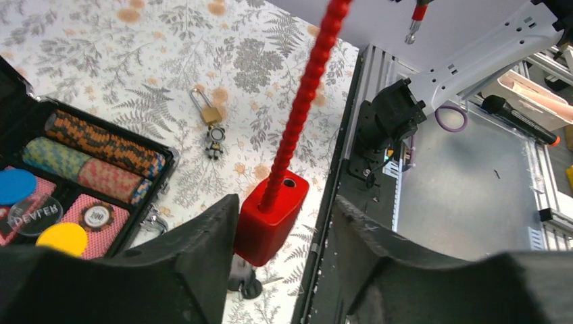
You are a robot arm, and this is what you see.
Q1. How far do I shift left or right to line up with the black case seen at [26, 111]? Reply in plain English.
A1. The horizontal offset in the image from the tool tip to the black case is 348 millimetres left.

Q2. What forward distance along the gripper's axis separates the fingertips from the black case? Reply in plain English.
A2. Counting only the direction the gripper points, the black case is ahead of the jaw tips by 221 millimetres.

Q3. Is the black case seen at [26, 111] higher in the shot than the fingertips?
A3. Yes.

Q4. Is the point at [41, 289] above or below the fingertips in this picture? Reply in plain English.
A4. In the picture, the point at [41, 289] is below the fingertips.

